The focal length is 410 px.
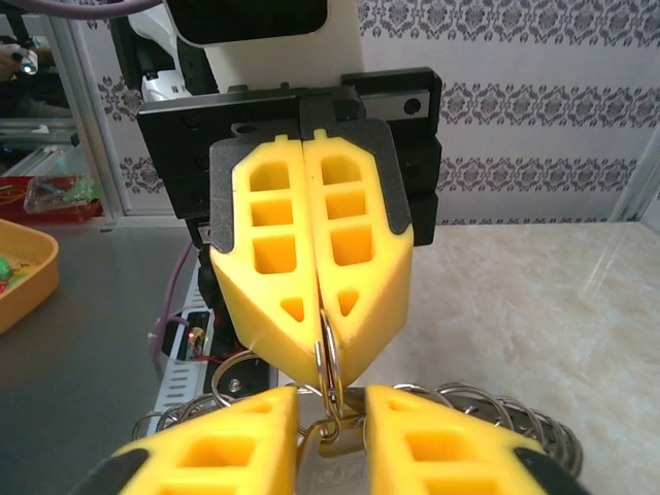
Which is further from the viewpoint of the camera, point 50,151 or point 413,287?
point 50,151

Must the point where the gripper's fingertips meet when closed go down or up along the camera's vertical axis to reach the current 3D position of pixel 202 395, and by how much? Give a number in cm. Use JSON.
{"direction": "down", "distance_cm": 11.5}

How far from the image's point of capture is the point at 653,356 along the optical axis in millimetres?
512

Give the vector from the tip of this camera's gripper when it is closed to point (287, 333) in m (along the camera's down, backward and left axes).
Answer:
(-0.017, 0.004, 0.010)

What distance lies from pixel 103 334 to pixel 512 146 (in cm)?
73.6

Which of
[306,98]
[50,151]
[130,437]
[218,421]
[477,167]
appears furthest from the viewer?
[50,151]

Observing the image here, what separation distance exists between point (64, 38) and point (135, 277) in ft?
1.161

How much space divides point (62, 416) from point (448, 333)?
1.479 feet

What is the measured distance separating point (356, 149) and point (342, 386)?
6.3cm

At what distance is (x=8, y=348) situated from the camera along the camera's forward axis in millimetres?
479

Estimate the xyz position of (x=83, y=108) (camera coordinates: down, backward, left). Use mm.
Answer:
(-224, -627, 386)

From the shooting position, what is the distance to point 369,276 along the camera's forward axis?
95 mm

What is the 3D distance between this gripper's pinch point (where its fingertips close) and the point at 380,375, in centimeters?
39.9

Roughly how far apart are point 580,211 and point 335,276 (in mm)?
931

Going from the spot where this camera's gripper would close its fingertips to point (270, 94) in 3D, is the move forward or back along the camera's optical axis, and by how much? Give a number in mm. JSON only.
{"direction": "forward", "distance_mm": 37}

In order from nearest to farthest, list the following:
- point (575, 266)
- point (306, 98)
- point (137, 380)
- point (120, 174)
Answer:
point (306, 98) → point (137, 380) → point (575, 266) → point (120, 174)

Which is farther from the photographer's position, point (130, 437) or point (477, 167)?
point (477, 167)

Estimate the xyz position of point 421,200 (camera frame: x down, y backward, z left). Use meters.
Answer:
(-0.020, -0.158, -0.035)

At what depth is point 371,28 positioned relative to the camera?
2.013 feet

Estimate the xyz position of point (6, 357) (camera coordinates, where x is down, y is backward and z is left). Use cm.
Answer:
(12.3, -46.8, 37.7)

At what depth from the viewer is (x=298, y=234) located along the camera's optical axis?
0.100 metres

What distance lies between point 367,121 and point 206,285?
1.112 feet

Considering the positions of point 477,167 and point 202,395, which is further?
point 477,167

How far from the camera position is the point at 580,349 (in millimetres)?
517

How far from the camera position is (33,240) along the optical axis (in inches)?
22.05

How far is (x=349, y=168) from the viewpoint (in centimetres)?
11.4

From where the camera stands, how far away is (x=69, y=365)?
463mm
